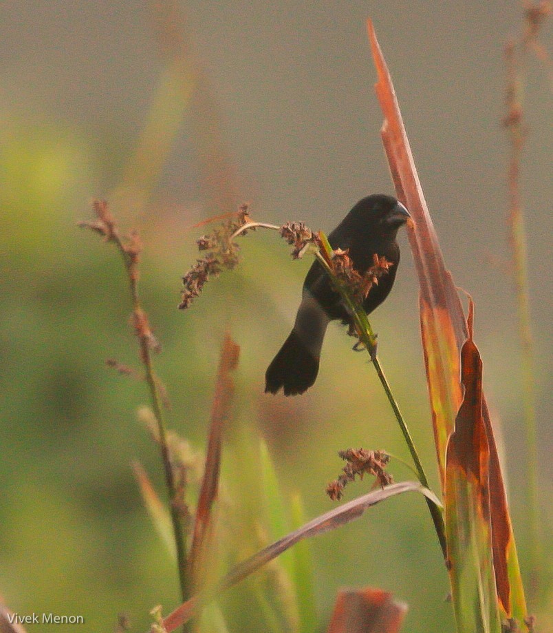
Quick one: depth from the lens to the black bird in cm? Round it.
50
